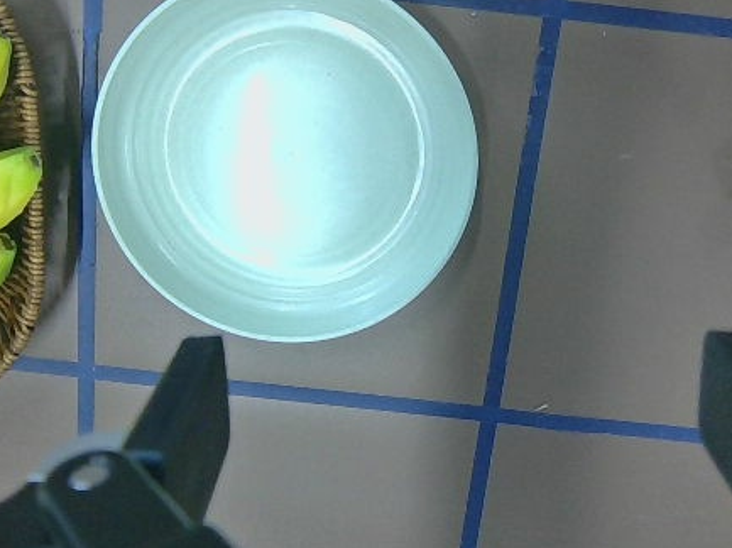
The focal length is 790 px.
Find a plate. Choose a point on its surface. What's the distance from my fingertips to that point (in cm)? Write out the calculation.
Where the fingertips would meet: at (462, 351), depth ≈ 15.9 cm
Plate: at (284, 144), depth ≈ 42.1 cm
Forward = object depth - fingertip depth = 42.1 - 15.9 = 26.2 cm
Right of the fingertips ≈ -7.6 cm
Down from the fingertips ≈ -4.7 cm
Distance = sqrt(forward^2 + right^2 + down^2) = sqrt(26.2^2 + (-7.6)^2 + (-4.7)^2) = 27.7 cm
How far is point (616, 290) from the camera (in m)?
0.45
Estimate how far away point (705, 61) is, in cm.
41.2
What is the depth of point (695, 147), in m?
0.42
